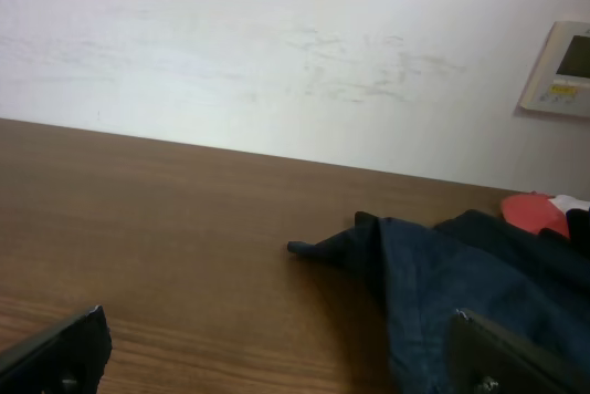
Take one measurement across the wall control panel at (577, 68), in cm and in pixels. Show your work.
Actual size ≈ 13.0 cm
Edge pixels: (576, 114), (580, 22)
Apparent size = √((580 - 576)² + (114 - 22)²) = 92 px
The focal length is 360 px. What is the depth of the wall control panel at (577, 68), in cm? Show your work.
Distance = focal length × actual size / apparent size = 360 × 13.0 / 92 = 50.9 cm
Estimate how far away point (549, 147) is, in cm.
58.4
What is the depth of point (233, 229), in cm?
42.9
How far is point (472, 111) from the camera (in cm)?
56.9
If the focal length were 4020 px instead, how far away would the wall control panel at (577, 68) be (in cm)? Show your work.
Distance = focal length × actual size / apparent size = 4020 × 13.0 / 92 = 568.0 cm
